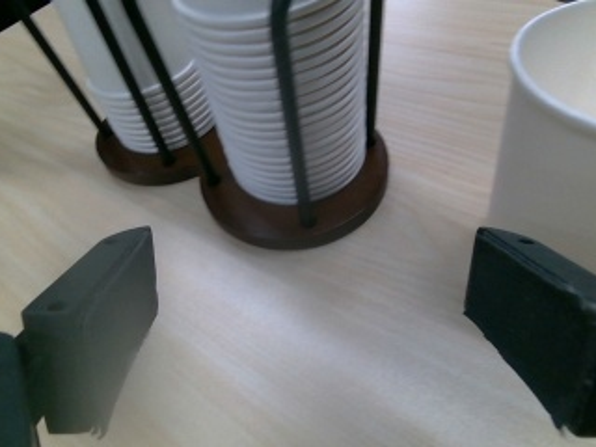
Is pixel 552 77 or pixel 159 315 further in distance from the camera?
pixel 159 315

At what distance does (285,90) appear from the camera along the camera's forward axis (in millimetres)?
139

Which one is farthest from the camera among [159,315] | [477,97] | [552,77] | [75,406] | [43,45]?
[477,97]

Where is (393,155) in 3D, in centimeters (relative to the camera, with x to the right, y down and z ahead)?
(5.5, -3.9, 23.8)

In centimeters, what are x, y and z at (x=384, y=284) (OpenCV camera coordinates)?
(3.9, 2.8, 18.8)

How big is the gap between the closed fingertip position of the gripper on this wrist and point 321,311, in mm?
79

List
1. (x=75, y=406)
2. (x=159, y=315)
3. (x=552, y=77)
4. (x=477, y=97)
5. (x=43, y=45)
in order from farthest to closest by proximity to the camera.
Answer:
(x=477, y=97) > (x=43, y=45) > (x=159, y=315) > (x=552, y=77) > (x=75, y=406)

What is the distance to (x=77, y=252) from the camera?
0.742ft

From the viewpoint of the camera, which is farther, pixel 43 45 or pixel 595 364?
pixel 43 45

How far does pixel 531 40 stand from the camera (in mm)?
144

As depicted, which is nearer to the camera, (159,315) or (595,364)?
(595,364)

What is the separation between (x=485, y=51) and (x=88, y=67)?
25.8 cm

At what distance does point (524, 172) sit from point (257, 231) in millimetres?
116

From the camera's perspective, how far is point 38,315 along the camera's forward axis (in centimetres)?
6.1

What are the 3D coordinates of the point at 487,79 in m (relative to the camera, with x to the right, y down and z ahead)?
(0.122, -0.094, 0.268)

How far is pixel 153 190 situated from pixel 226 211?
64 millimetres

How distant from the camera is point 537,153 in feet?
0.435

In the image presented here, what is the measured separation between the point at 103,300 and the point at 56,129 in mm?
301

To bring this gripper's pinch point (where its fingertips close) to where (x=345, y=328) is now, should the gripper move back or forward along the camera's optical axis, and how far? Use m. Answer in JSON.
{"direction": "forward", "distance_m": 0.064}

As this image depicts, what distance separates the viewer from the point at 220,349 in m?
0.178

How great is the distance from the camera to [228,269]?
0.671 ft

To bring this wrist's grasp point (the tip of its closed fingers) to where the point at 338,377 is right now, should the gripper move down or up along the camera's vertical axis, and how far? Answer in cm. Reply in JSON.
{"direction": "down", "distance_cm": 5.6}

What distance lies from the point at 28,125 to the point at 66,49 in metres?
0.126

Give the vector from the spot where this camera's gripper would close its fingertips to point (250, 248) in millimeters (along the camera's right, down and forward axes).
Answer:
(-27, 7, 98)

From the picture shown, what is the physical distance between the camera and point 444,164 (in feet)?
0.749

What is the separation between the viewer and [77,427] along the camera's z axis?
66 mm

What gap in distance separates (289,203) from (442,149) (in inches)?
3.78
